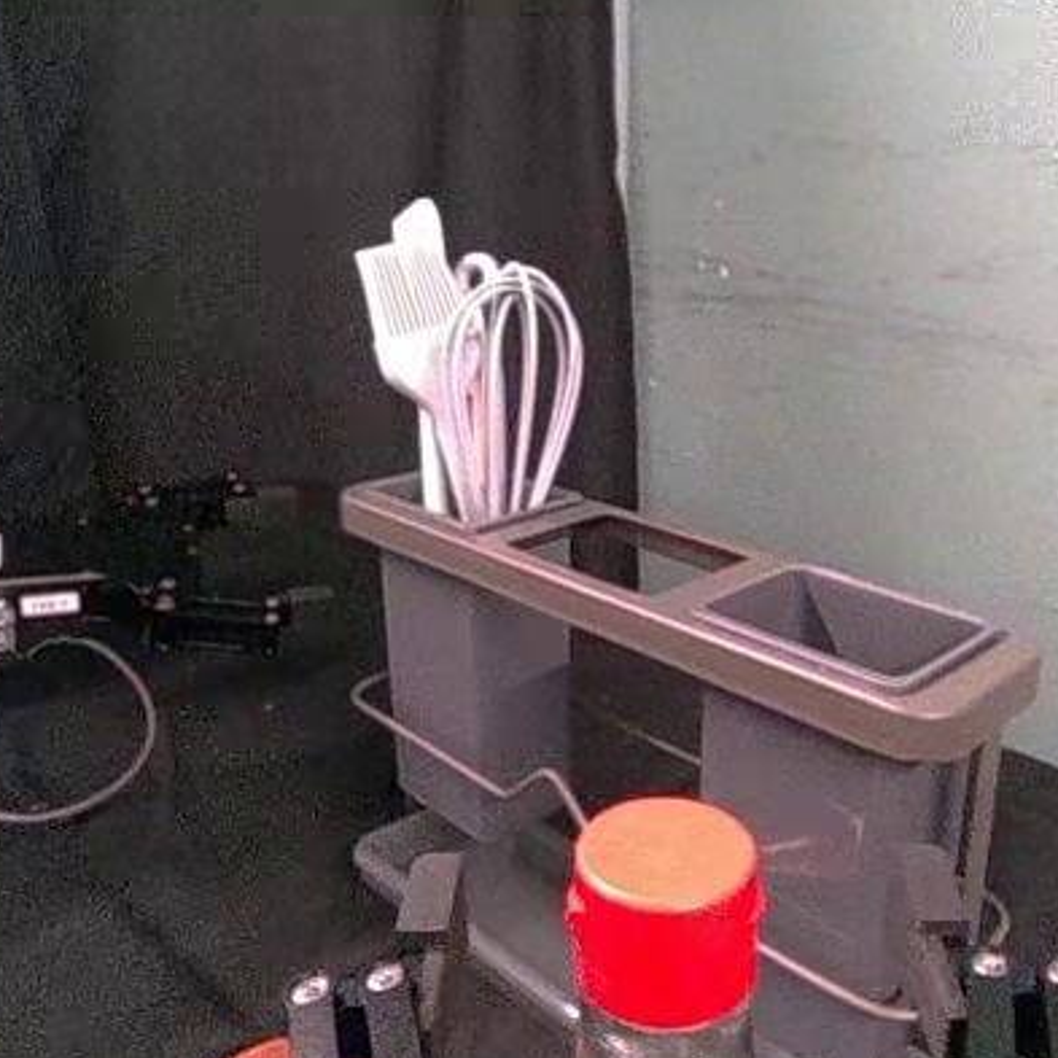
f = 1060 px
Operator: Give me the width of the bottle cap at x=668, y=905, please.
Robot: Roughly 3.0 cm.
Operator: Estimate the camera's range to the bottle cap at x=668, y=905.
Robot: The bottle cap at x=668, y=905 sits about 15.3 cm away.
